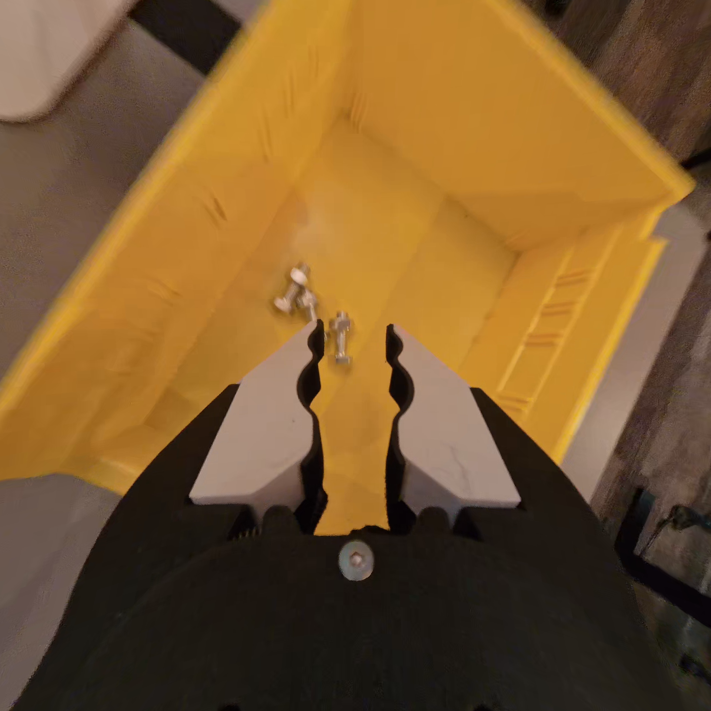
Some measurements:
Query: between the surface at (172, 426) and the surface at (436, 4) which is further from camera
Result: the surface at (172, 426)
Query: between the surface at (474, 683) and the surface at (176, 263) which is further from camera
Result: the surface at (176, 263)
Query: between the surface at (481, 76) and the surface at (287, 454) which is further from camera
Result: the surface at (481, 76)
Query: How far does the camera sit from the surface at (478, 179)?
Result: It's roughly 21.7 cm from the lens.
